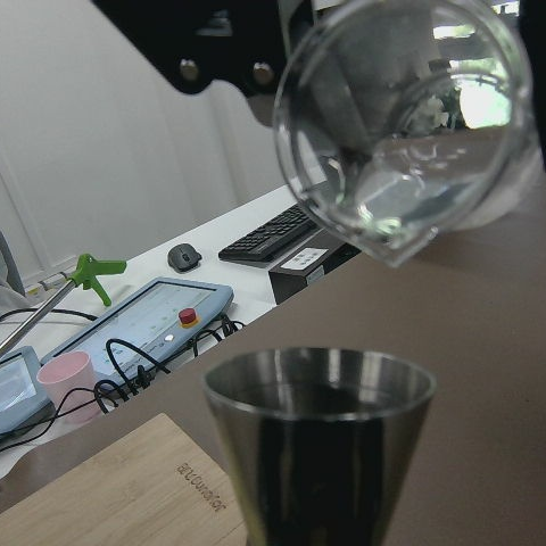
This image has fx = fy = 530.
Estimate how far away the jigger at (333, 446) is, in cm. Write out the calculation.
Physical size: about 3.7 cm
Opposite edges: (221, 446), (415, 446)
Apparent size = 415 - 221 = 194 px
Distance = focal length * physical size / apparent size = 530 * 3.7 / 194 = 10.1 cm
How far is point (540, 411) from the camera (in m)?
0.45
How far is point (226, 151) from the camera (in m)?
2.49
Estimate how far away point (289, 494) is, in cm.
10.2
